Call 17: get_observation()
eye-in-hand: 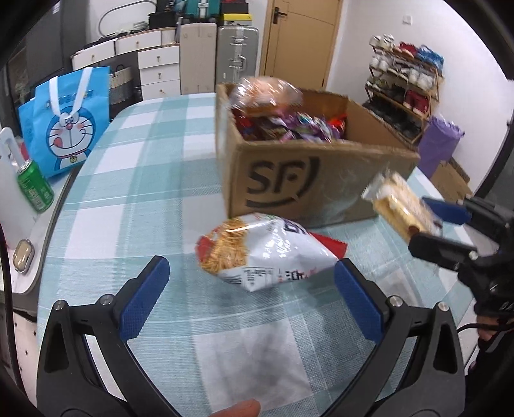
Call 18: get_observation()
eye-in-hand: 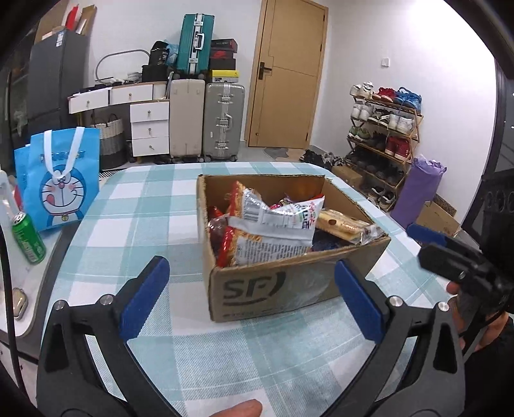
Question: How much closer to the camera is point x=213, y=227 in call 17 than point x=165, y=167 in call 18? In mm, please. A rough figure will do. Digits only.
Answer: 412

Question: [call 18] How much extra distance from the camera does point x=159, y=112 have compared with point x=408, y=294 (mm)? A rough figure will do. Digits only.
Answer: 1569

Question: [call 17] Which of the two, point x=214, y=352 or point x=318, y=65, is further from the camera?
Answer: point x=318, y=65

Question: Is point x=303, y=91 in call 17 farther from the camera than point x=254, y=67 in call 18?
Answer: No.

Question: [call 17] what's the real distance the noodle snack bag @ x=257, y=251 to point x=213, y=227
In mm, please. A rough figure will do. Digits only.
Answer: 107

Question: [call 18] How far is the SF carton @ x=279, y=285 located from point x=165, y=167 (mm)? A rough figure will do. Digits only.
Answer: 610

